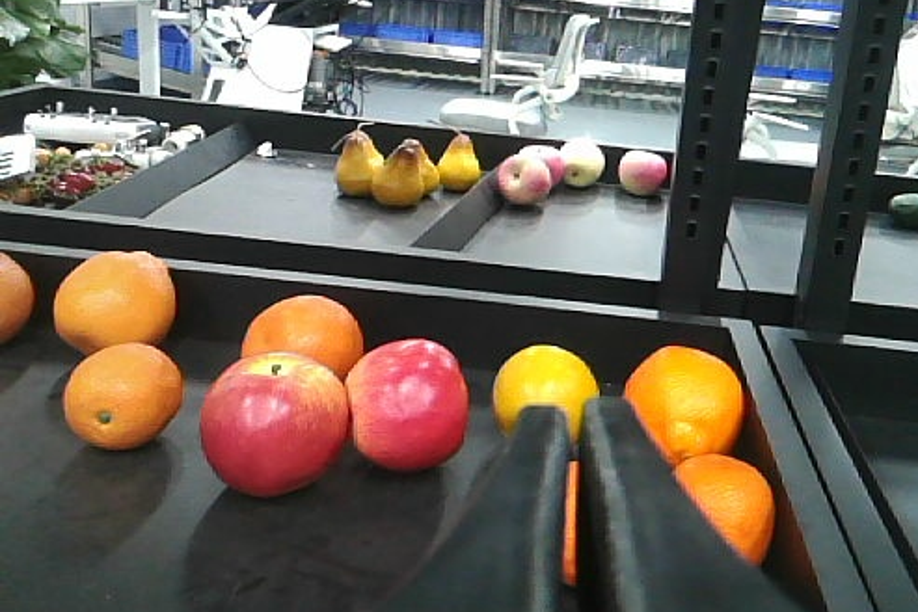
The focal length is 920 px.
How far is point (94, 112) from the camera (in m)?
1.561
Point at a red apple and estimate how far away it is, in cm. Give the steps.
Location: (406, 389)
Edges: (401, 341), (417, 469)
Size in the image = √((417 − 401)² + (469 − 341)²) = 129 px
True size ≈ 8.9 cm
Distance from the camera = focal length × true size ÷ size in the image = 920 × 8.9 ÷ 129 = 63.5 cm
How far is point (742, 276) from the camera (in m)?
0.981
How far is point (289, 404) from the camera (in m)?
0.595
